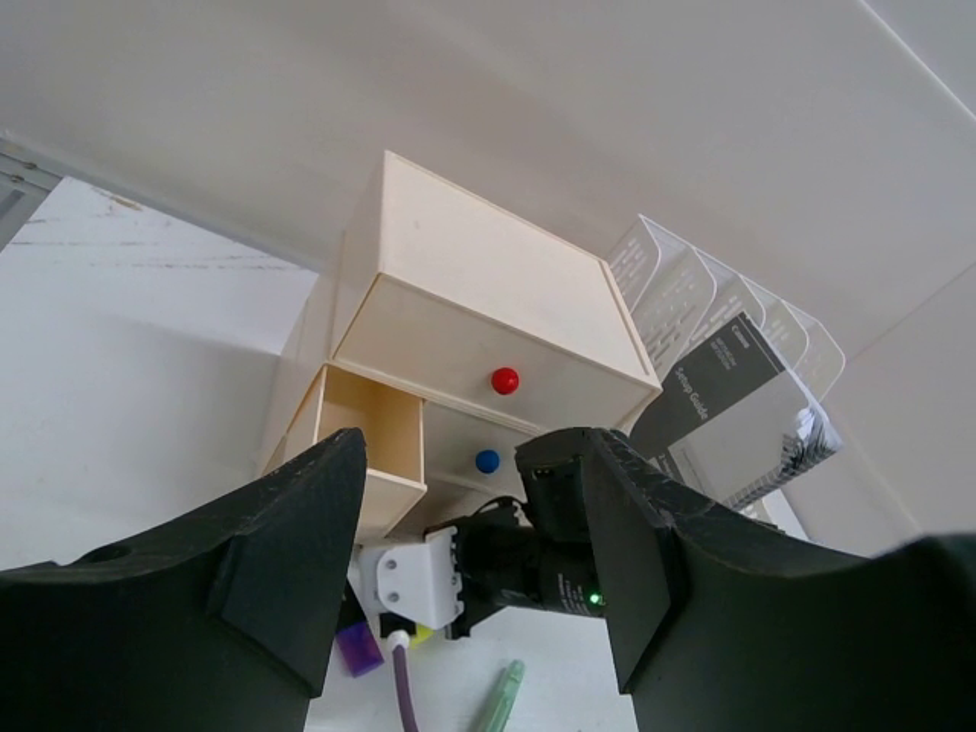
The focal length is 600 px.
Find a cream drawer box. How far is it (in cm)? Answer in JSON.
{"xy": [455, 290], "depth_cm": 37.7}
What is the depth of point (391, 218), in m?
0.396
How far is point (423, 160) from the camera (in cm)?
66.5
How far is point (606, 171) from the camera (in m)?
0.702
